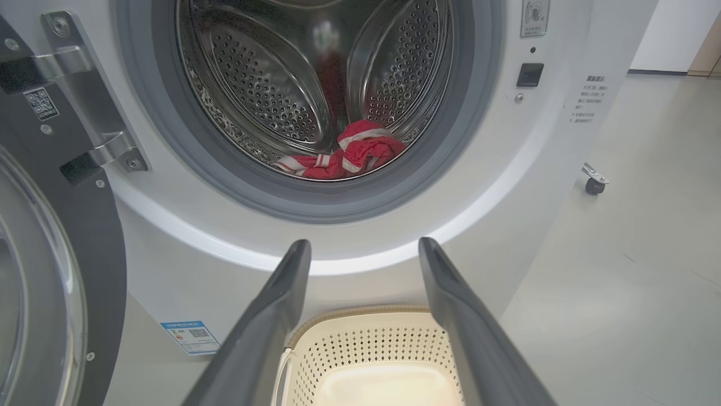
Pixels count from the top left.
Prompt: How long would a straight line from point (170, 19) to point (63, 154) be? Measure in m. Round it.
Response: approx. 0.15 metres

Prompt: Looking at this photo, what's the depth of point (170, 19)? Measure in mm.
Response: approx. 245 millimetres

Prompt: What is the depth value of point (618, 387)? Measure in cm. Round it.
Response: approx. 55 centimetres

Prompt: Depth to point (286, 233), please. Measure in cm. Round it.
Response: approx. 37 centimetres

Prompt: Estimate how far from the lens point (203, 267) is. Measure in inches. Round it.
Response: approx. 15 inches

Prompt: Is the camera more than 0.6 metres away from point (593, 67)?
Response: no

